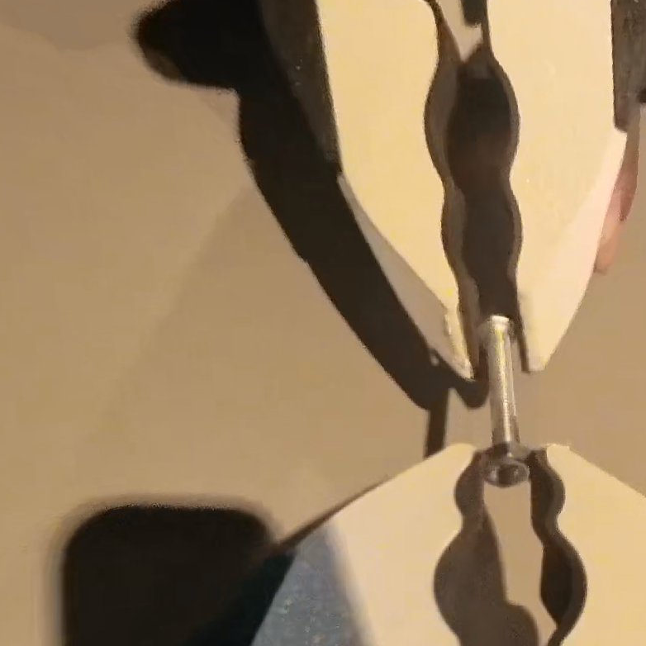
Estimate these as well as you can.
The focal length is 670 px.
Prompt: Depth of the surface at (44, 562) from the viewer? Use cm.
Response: Looks like 17.0 centimeters.

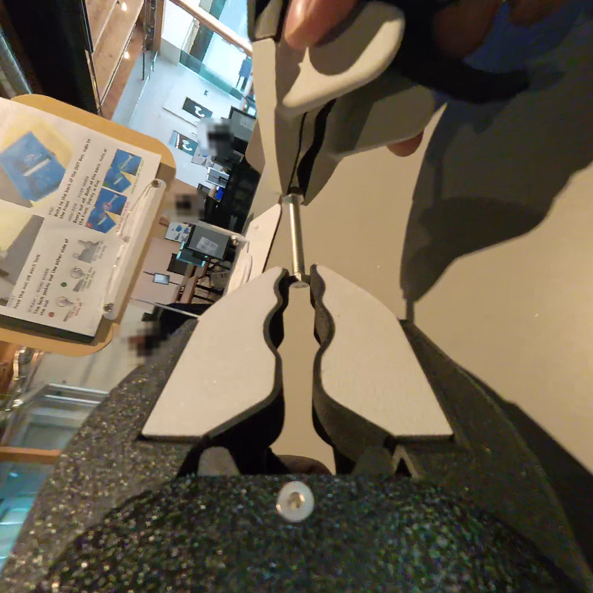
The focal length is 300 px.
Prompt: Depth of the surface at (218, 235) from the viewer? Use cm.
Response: Looks like 241.3 centimeters.

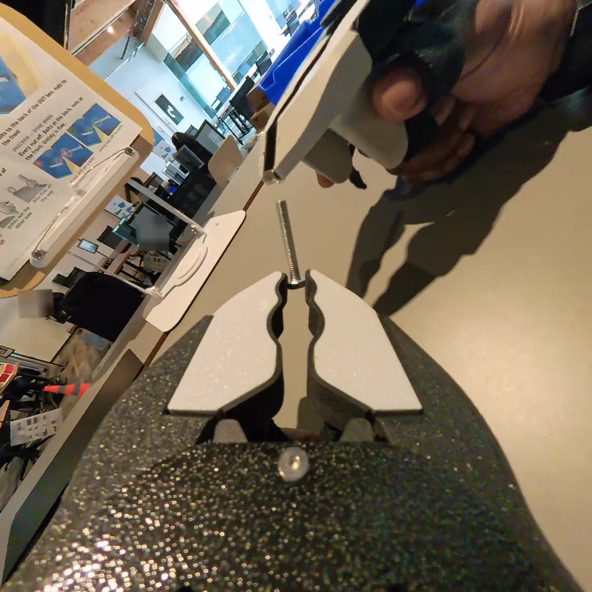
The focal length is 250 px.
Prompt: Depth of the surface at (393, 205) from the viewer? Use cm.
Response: Looks like 21.1 centimeters.

